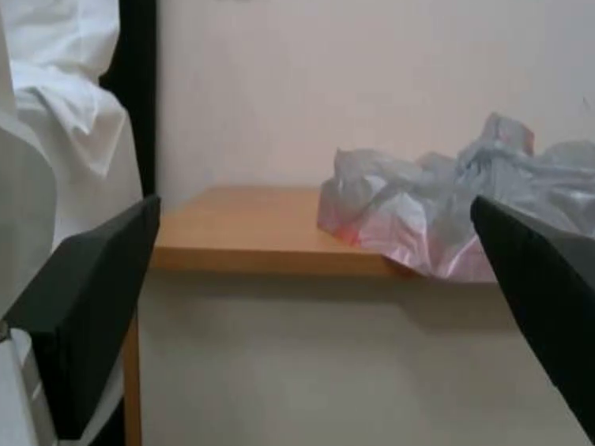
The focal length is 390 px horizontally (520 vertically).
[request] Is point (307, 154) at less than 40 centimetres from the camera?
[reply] No.
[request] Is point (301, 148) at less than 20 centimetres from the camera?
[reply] No.
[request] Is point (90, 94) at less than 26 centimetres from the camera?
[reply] No.
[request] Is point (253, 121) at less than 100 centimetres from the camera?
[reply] Yes.
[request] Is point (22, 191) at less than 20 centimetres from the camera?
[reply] Yes.
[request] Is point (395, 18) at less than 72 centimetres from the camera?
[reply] Yes.
